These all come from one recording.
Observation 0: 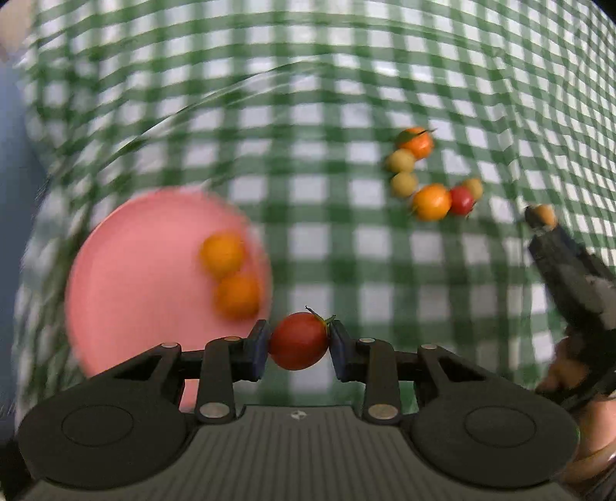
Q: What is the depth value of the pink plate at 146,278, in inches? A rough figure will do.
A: ~9 inches
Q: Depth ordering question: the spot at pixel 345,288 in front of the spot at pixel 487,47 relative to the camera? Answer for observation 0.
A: yes
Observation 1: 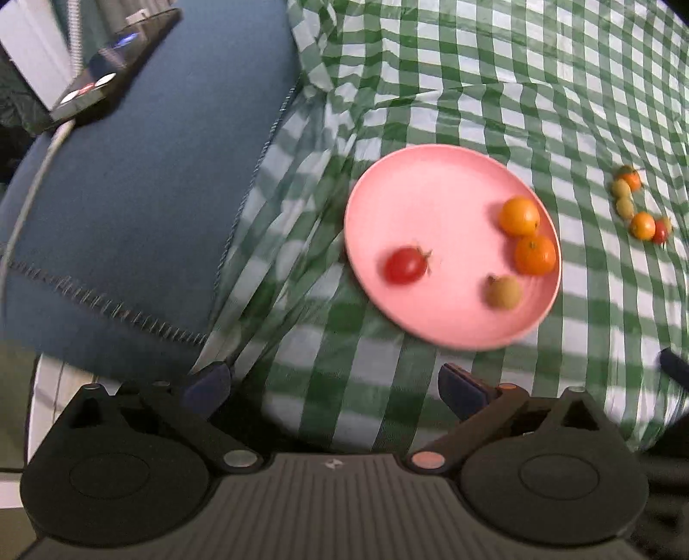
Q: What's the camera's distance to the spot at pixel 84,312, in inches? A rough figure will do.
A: ~5 inches
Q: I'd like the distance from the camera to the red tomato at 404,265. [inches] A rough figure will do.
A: ~9 inches
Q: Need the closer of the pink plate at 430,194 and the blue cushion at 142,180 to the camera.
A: the blue cushion
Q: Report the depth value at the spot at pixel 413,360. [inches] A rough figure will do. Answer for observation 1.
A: ~9 inches
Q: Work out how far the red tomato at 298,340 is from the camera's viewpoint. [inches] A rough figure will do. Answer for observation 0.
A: ~5 inches
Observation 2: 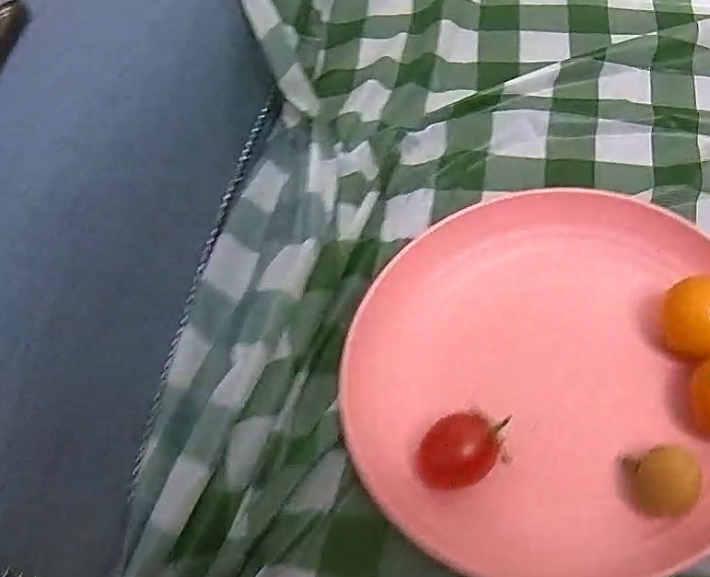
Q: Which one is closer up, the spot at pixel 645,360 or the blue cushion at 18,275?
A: the blue cushion at 18,275
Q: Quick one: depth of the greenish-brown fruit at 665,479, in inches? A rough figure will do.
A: ~9 inches
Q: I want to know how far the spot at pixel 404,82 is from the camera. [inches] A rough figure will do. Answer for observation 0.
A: ~13 inches
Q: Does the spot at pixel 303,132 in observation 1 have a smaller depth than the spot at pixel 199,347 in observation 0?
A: no
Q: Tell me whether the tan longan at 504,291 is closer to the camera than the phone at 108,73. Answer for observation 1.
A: no
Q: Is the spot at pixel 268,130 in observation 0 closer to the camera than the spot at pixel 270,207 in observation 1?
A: no
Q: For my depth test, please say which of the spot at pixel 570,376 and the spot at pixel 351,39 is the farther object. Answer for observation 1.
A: the spot at pixel 351,39
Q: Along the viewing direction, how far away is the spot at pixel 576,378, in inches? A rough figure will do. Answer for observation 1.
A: ~9 inches
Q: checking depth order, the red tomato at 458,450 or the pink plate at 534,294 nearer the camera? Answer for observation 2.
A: the red tomato
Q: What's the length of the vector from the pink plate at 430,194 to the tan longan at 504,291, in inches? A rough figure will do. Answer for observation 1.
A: ~4 inches
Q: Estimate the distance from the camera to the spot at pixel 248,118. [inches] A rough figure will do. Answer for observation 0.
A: ~12 inches
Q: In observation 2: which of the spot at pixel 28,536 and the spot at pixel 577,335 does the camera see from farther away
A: the spot at pixel 577,335
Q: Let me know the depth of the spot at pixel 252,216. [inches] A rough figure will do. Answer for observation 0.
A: ~11 inches
